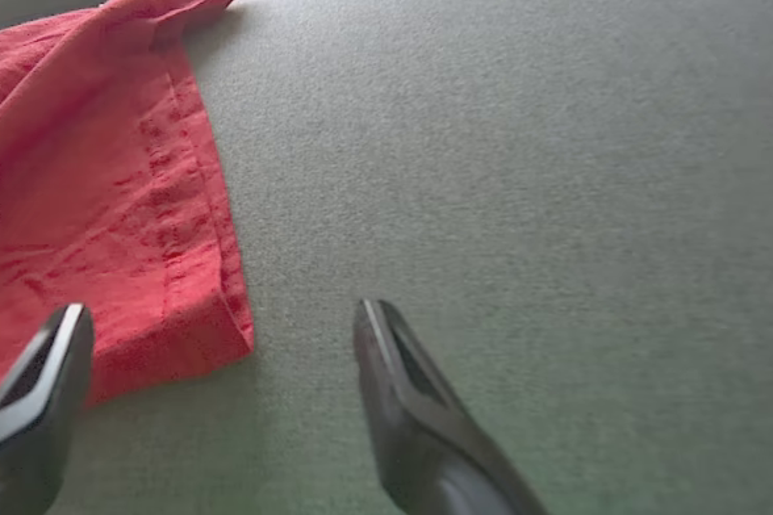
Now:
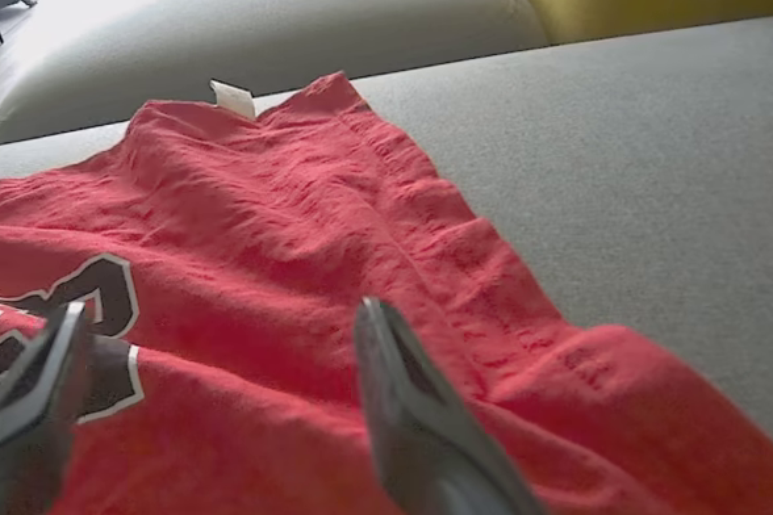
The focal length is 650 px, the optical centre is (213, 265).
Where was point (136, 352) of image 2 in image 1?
hidden
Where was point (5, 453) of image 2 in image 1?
on the gripper
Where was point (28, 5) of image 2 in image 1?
out of view
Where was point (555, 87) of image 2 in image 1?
out of view
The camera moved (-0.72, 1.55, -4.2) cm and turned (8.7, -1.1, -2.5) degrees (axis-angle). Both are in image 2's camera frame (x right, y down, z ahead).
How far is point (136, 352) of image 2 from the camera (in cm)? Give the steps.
Match in image 1: hidden, so can't triangulate
Depth by eye ≈ 21.2 cm
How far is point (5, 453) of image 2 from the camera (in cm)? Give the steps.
Match in image 1: it moves with the camera, so can't triangulate
Depth by eye ≈ 7.8 cm
